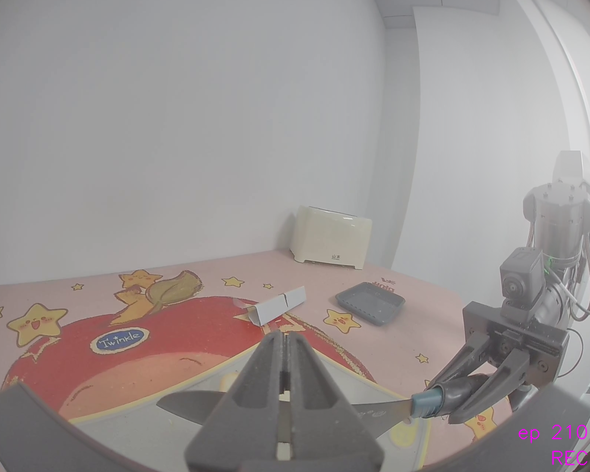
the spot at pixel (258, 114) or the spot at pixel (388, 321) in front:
spot at pixel (388, 321)
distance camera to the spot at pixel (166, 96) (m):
0.228
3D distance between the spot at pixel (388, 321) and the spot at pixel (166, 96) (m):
0.500
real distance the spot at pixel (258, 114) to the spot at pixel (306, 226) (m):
0.298
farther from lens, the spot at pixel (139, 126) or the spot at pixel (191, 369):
spot at pixel (139, 126)
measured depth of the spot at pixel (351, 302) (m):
0.322
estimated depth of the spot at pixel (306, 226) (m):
0.497
